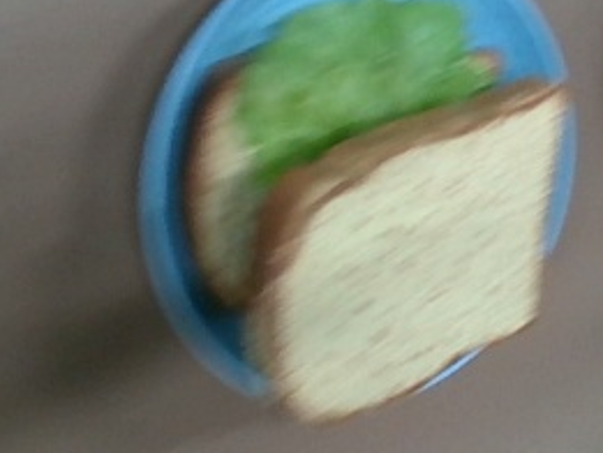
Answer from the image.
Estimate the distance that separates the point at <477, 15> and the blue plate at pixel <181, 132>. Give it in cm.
14
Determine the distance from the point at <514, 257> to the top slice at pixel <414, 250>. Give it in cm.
6
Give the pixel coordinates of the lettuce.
<354, 63>
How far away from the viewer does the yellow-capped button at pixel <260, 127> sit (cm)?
Can't see any yellow-capped button
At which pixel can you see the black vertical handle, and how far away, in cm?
No black vertical handle in view
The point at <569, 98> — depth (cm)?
44
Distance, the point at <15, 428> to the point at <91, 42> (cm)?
15
